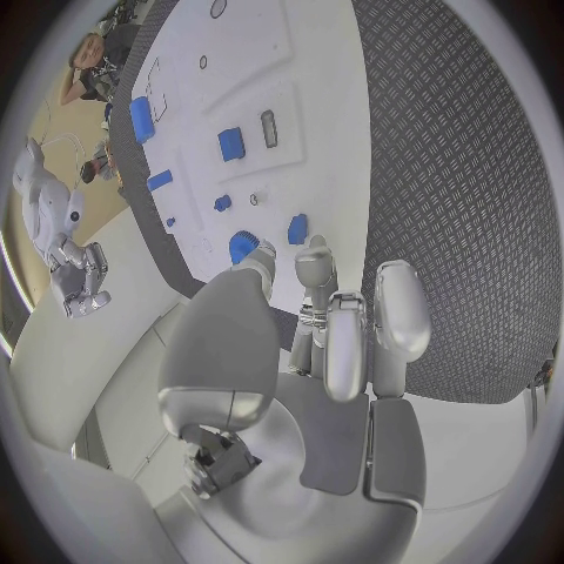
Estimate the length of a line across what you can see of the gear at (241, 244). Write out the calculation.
Real size ~ 3.6 cm
Endpoints: (230, 256), (252, 234)
Apparent size = sqrt((252 - 230)**2 + (256 - 234)**2) = 31 px
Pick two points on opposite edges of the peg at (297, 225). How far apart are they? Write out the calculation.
Real size ~ 2.3 cm
Endpoints: (297, 215), (297, 244)
Apparent size = 244 - 215 = 29 px
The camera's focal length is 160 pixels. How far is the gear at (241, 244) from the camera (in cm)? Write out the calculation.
Distance = focal length * real size / apparent size = 160 * 3.6 / 31 = 18.6 cm
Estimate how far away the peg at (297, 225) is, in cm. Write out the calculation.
Distance = focal length * real size / apparent size = 160 * 2.3 / 29 = 12.7 cm
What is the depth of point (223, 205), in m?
0.167
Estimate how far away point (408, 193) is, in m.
0.094
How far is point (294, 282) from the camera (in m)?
0.193
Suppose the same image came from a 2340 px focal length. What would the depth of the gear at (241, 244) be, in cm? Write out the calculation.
Distance = focal length * real size / apparent size = 2340 * 3.6 / 31 = 271.7 cm
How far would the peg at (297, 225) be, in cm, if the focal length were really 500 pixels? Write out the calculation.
Distance = focal length * real size / apparent size = 500 * 2.3 / 29 = 39.7 cm
